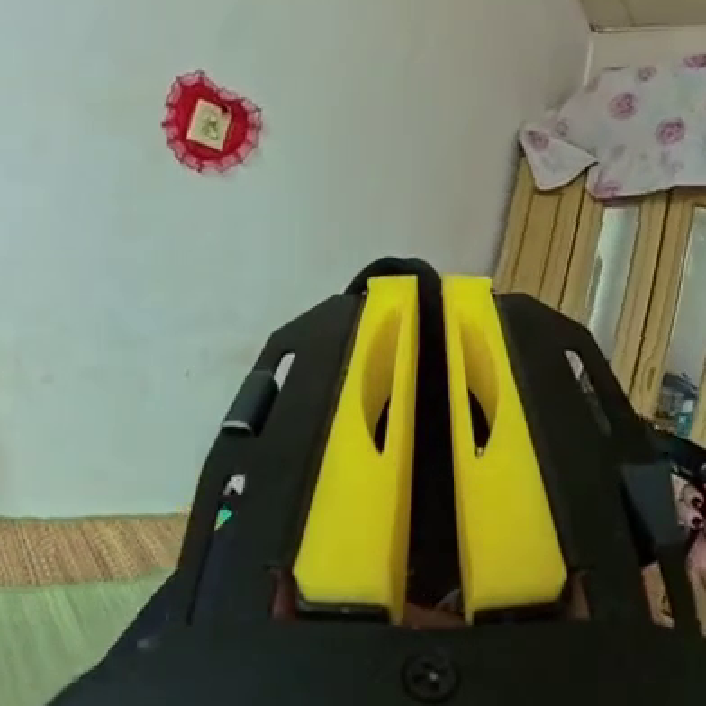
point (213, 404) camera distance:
1.92 m
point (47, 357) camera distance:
1.47 m
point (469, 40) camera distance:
2.40 m
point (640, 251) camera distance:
2.44 m
